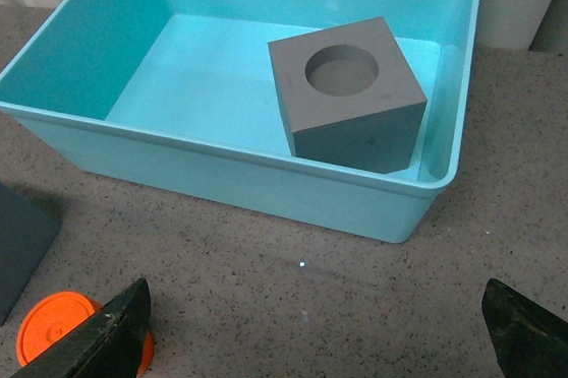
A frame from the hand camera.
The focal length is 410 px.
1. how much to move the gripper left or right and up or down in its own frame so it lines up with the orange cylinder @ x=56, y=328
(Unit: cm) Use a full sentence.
To line the gripper up with the orange cylinder @ x=56, y=328 in its own frame, it should move 12.7 centimeters to the left and 10.1 centimeters down.
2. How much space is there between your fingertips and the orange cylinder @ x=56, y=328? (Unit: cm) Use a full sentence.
The orange cylinder @ x=56, y=328 sits 18.1 centimeters from the gripper's fingertips.
